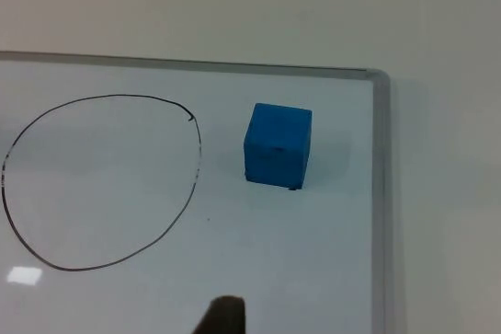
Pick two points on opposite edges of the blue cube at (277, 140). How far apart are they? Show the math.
Physical span ≈ 6.7 cm
Edges: (270, 184), (283, 106)
Apparent span = √((283 - 270)² + (184 - 106)²) = 79 px
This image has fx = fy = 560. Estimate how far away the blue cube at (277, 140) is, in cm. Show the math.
Distance = focal length · physical span / apparent span = 560 · 6.7 / 79 = 47.5 cm
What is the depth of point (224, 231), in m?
0.453
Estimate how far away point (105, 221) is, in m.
0.463
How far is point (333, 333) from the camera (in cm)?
39.2
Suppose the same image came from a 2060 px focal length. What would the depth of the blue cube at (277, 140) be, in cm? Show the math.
Distance = focal length · physical span / apparent span = 2060 · 6.7 / 79 = 174.7 cm
